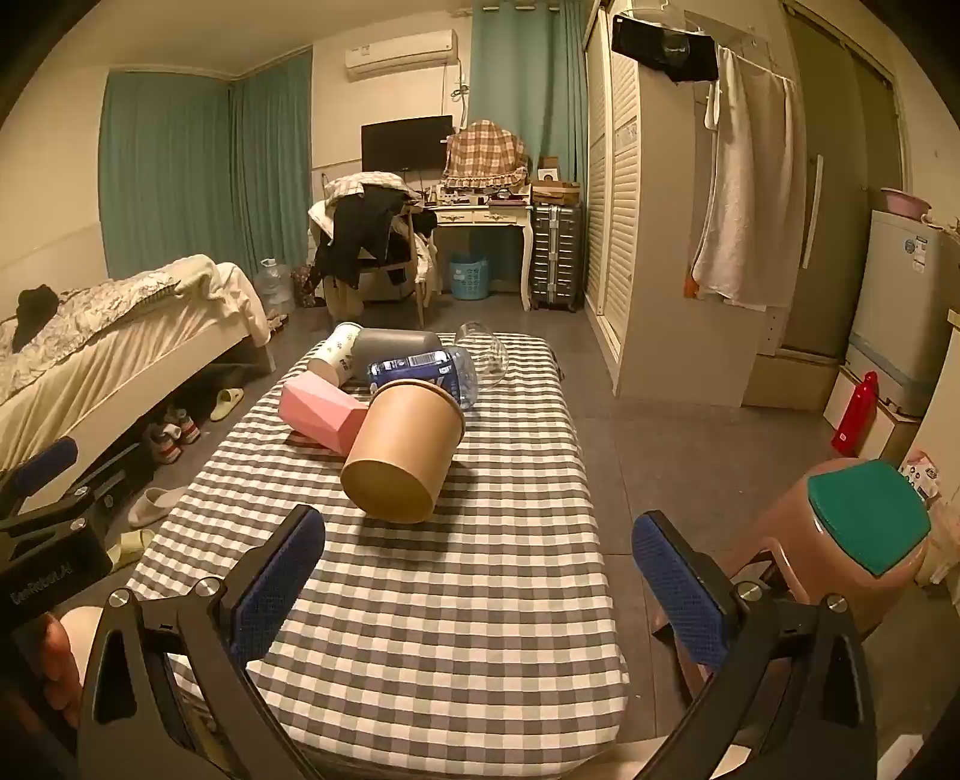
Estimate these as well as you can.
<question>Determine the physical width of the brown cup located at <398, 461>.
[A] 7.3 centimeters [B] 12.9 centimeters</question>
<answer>A</answer>
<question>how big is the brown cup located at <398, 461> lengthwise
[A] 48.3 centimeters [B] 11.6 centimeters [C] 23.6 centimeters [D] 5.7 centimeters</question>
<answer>B</answer>
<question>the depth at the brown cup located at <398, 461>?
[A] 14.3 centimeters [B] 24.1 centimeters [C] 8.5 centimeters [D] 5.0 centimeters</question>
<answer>B</answer>
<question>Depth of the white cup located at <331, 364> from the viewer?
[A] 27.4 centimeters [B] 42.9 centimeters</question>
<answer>B</answer>
